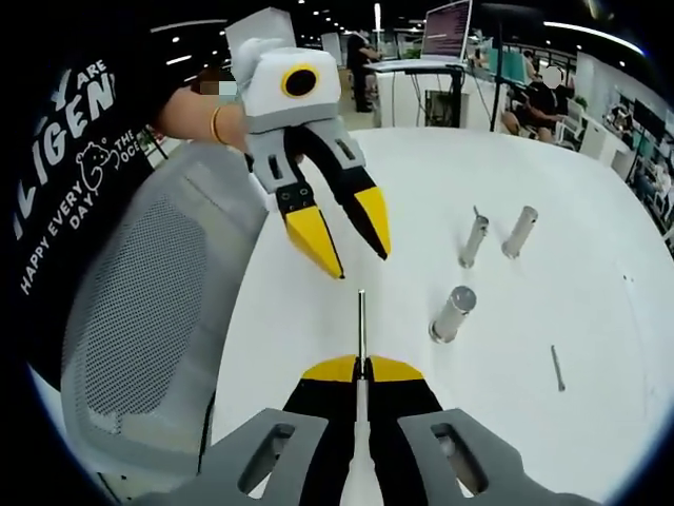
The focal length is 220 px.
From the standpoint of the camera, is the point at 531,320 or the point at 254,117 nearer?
the point at 254,117

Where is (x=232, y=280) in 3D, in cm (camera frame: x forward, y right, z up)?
(29.9, -17.7, -3.4)

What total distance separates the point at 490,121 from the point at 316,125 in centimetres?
210.4

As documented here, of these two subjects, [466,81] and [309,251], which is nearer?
[309,251]

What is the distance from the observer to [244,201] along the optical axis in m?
0.335

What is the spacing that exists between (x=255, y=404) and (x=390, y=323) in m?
0.147

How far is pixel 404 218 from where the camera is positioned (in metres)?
0.273

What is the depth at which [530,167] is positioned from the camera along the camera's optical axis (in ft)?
1.090

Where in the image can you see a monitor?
(449, 30)

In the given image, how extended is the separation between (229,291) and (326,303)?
0.568 feet

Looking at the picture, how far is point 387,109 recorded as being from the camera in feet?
5.336

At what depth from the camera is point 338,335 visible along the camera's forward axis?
193 mm

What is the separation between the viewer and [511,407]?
0.121m

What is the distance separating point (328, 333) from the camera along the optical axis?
195 mm

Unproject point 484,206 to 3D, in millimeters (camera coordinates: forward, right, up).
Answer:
(271, 191, 74)

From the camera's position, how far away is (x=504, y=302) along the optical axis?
184 millimetres

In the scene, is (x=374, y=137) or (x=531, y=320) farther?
(x=374, y=137)

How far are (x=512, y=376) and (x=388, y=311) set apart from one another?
138 mm
